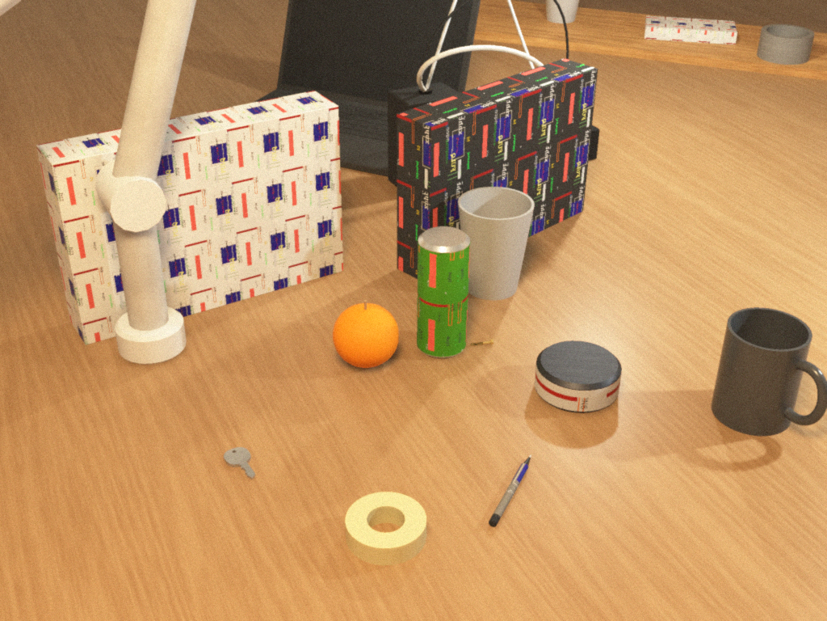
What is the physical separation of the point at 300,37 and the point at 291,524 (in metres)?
1.084

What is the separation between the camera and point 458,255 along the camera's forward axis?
1.033 meters

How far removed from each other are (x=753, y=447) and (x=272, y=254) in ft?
1.849

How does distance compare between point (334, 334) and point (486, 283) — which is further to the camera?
point (486, 283)

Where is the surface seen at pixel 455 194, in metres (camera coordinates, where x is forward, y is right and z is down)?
(1.198, 0.048, -0.134)

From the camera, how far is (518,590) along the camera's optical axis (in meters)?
0.819

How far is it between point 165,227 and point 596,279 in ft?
1.669

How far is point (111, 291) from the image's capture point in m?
1.101

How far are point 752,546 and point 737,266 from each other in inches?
19.56

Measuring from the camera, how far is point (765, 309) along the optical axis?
39.43 inches

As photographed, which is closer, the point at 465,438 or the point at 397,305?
the point at 465,438

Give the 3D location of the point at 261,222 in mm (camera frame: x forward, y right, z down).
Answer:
(1162, -171, -99)

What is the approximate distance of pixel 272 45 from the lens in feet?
6.637

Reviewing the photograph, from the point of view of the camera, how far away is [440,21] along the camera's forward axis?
5.406 ft

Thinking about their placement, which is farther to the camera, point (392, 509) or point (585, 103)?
point (585, 103)

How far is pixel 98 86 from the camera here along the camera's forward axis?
5.958 ft

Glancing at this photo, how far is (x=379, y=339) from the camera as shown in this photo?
1.046 m
